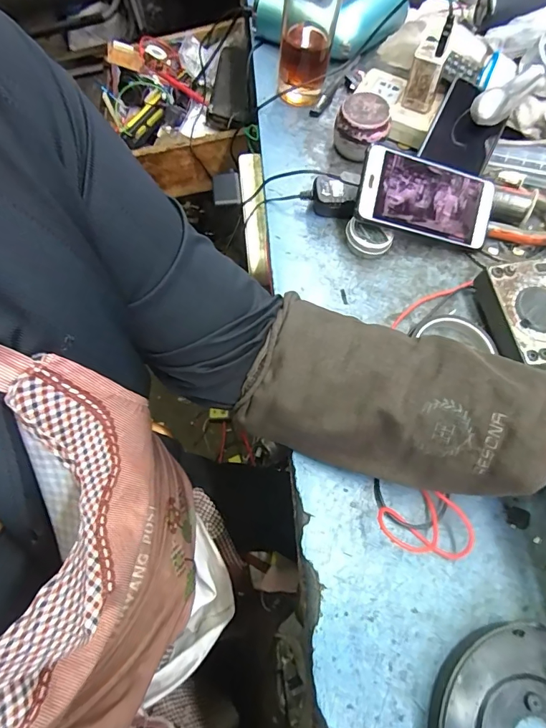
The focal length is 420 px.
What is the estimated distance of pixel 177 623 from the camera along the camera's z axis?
15.29 inches

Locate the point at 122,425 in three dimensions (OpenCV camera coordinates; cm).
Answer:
(-10.5, 4.4, 29.5)

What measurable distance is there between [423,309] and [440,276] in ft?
0.17

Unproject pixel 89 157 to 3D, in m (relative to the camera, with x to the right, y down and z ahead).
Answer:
(-0.098, -0.110, 0.223)

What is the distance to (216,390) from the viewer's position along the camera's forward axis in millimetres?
325

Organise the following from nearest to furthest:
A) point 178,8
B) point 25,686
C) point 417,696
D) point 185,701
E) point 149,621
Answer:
1. point 25,686
2. point 417,696
3. point 149,621
4. point 185,701
5. point 178,8

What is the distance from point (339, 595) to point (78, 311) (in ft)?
0.92

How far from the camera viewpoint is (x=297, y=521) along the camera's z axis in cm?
35.3

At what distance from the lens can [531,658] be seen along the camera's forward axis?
321 mm

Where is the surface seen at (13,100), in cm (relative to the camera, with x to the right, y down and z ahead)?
(-11.9, -12.0, 19.2)

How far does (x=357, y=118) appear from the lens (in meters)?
0.47

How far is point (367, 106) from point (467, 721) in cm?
58.2

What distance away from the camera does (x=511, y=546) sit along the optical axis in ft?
1.17

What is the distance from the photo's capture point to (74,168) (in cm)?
21.5

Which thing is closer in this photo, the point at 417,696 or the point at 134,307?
the point at 134,307

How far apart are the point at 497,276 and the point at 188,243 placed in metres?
0.31

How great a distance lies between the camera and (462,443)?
29.4cm

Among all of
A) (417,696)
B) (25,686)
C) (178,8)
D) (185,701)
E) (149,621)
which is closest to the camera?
(25,686)

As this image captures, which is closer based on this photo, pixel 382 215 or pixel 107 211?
pixel 107 211

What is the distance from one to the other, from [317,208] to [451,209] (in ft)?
0.48

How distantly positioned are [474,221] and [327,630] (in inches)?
16.79

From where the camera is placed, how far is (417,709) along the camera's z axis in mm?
304
